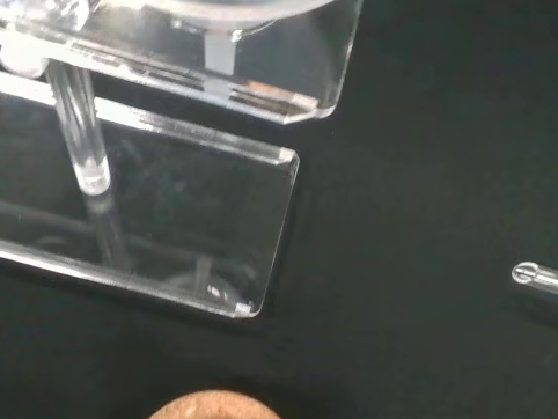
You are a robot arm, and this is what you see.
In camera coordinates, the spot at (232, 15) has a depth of 17.2 centimetres.
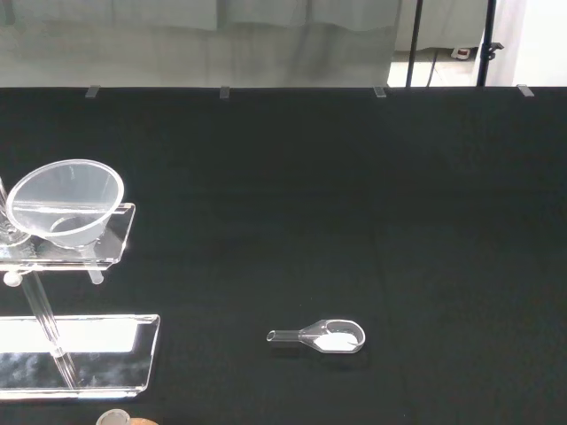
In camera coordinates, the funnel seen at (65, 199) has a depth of 48.1 centimetres.
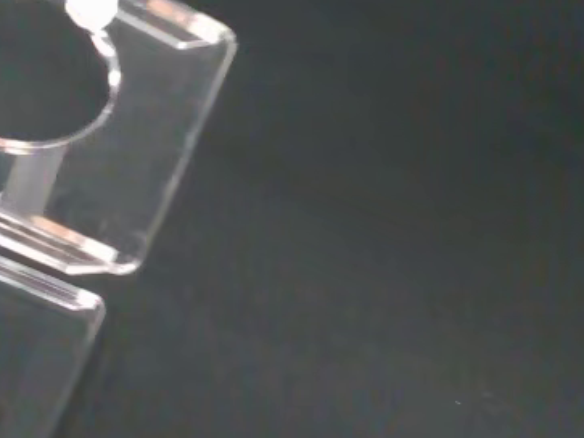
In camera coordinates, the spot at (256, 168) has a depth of 45.6 centimetres.
